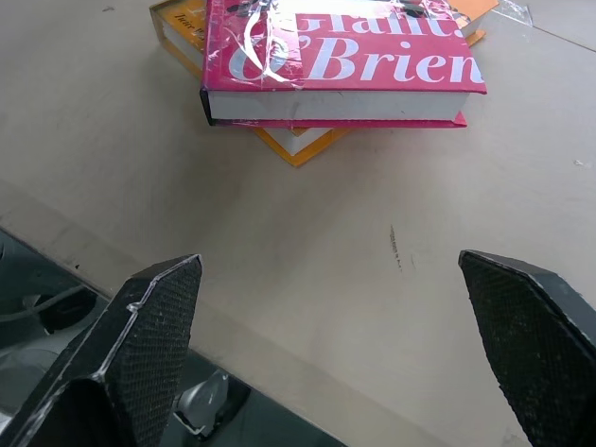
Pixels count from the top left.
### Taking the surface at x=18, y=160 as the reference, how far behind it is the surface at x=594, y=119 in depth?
roughly 4.8 cm

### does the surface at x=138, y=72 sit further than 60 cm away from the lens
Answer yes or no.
no

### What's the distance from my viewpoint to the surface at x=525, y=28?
roughly 32.2 cm

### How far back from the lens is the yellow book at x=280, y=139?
roughly 22.9 cm

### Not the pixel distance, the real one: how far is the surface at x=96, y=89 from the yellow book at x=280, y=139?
roughly 13.3 cm

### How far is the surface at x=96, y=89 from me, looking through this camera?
roughly 24.7 cm

